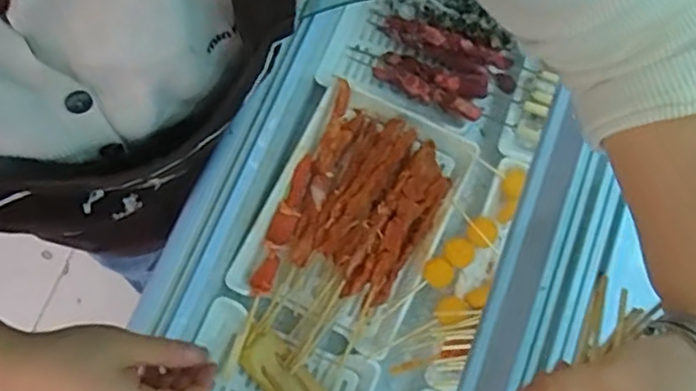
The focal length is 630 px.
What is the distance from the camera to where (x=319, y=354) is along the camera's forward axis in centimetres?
72.6

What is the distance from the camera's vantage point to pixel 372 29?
2.797 ft

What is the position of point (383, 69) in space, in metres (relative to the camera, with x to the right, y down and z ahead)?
(0.046, -0.164, 0.819)

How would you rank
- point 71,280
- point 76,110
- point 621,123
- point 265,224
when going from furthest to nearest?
point 71,280 > point 265,224 > point 621,123 > point 76,110

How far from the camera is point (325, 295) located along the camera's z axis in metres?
0.748

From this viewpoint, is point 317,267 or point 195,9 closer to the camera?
point 195,9

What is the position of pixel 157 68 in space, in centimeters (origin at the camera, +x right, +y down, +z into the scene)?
(-8.0, -5.3, 26.5)

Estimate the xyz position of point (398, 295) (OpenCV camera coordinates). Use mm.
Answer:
(58, 117, 734)

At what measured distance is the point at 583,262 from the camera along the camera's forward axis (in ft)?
1.491

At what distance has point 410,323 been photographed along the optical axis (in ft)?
2.488

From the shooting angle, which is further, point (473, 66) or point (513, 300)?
point (473, 66)

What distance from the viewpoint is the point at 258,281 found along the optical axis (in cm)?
73.8

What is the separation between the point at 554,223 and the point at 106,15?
0.348 metres

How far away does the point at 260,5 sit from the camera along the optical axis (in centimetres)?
26.0

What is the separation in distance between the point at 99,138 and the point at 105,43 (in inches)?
2.60

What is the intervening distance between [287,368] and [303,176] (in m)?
0.227

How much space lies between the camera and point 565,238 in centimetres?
46.2

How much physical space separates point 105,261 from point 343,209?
1.338 feet

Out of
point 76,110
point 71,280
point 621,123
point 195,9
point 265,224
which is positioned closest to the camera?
point 195,9

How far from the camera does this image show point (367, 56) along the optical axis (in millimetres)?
838

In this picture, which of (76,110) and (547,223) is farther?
(547,223)

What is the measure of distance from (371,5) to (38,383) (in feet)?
2.093

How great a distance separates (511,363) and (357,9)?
55.8 centimetres
